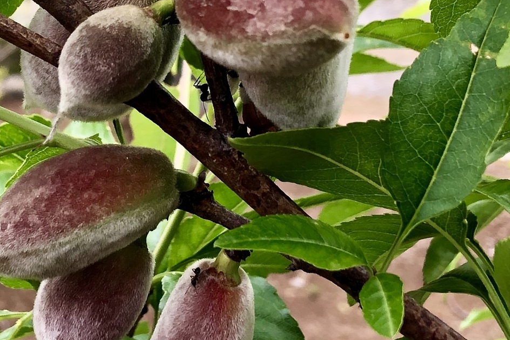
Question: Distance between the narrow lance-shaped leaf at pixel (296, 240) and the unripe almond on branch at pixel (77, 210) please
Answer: 40 millimeters

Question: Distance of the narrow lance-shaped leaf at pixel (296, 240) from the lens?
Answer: 169 millimeters

